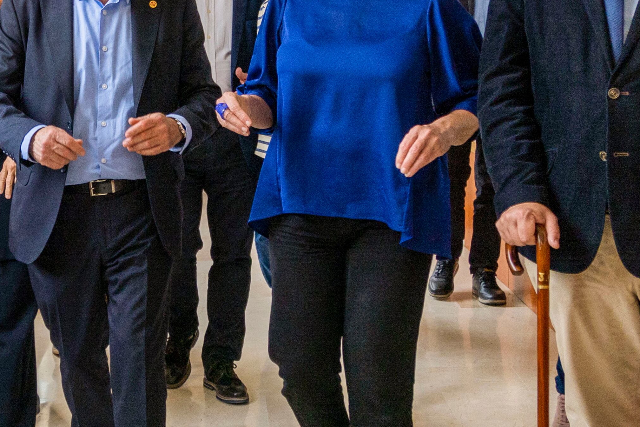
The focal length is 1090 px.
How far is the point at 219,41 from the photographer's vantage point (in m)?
3.90

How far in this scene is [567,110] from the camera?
2189 mm

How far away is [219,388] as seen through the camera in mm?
3809

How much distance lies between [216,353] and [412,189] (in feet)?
5.55

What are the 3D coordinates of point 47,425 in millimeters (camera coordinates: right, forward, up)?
(-911, 3570, -714)

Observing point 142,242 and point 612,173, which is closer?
point 612,173

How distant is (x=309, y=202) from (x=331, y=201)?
5cm

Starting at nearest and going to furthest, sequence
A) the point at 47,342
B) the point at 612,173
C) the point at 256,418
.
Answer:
1. the point at 612,173
2. the point at 256,418
3. the point at 47,342

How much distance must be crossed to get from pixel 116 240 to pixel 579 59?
1072 mm

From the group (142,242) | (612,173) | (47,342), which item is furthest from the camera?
(47,342)

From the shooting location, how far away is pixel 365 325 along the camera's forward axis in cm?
245

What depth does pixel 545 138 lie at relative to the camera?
226 cm

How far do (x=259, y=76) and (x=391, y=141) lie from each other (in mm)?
384

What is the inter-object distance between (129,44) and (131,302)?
602 millimetres

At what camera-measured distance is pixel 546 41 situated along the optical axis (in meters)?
2.22

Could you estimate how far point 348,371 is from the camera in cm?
252

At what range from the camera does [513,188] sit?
2232mm

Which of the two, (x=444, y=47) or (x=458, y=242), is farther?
(x=458, y=242)

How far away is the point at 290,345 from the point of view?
252 cm

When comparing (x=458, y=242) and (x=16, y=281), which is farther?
(x=458, y=242)

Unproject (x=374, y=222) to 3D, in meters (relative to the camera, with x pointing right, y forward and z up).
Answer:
(0.11, 2.43, -0.02)

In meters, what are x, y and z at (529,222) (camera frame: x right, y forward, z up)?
(0.40, 2.20, -0.02)

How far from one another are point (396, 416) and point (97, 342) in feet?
2.41
